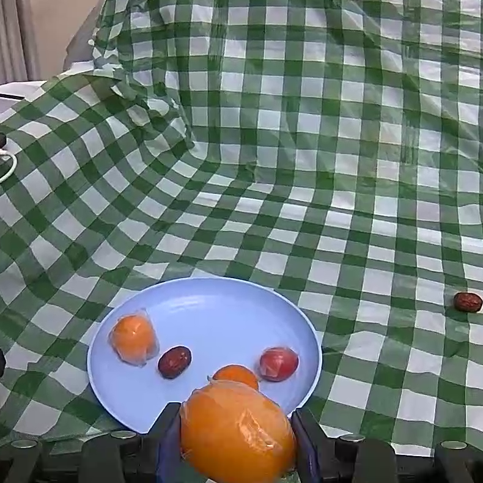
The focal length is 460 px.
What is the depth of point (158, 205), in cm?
59.3
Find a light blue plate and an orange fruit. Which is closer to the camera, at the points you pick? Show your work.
Light blue plate: pixel (228, 320), depth ≈ 43.3 cm
Orange fruit: pixel (238, 439), depth ≈ 11.7 cm
Comparison: 11.7 < 43.3
Closer to the camera: orange fruit
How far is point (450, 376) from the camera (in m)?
0.381
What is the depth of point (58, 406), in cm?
34.1
